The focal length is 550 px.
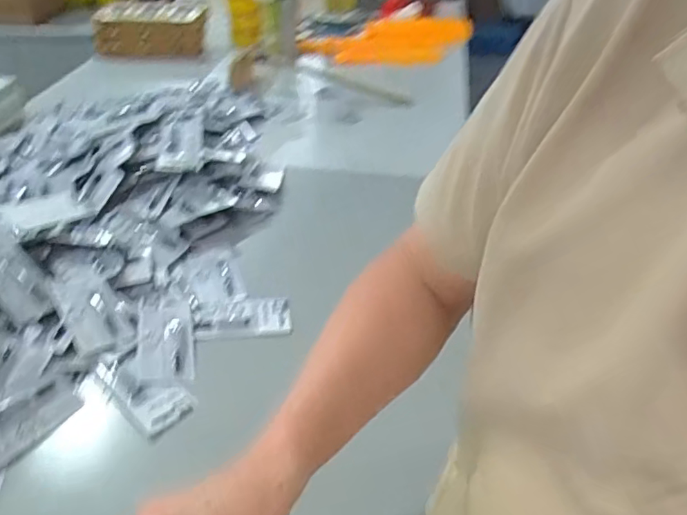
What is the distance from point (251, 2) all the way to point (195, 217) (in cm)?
92.1

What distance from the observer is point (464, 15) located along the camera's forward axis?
1.85 meters

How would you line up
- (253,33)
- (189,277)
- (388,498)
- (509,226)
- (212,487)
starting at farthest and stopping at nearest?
1. (253,33)
2. (189,277)
3. (388,498)
4. (212,487)
5. (509,226)

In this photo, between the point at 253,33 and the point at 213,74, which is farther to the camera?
the point at 253,33

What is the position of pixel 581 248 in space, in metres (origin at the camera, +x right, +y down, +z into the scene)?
(0.097, -0.002, 0.256)

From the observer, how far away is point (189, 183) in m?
0.96

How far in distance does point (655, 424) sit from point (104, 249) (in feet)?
2.58

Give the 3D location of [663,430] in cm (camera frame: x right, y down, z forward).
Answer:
(11.6, 6.6, 22.4)

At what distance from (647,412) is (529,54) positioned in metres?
0.17

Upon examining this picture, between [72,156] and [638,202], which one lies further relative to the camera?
[72,156]

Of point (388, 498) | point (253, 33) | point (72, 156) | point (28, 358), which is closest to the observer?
point (388, 498)

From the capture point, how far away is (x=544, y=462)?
0.987 feet

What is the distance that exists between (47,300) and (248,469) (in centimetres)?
55.0

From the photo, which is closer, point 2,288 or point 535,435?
point 535,435

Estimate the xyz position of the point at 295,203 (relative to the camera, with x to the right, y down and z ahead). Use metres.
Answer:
(-0.096, -0.098, 1.042)

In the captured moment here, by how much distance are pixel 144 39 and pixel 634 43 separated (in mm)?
1605

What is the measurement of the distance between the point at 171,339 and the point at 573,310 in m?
0.60

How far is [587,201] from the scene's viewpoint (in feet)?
0.84

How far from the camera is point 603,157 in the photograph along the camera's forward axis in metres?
0.25

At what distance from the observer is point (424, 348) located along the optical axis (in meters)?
0.42

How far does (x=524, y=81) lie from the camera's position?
0.951ft

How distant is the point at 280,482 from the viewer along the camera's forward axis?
12.86 inches

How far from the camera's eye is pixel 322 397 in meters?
0.37
